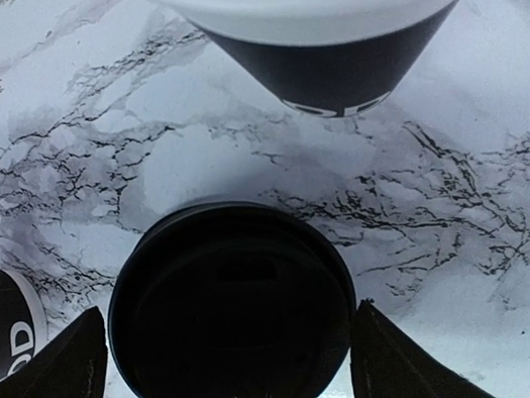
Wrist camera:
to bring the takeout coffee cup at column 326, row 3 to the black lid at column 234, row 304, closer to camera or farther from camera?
farther

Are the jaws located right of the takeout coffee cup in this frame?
nope

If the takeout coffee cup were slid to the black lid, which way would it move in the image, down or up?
down

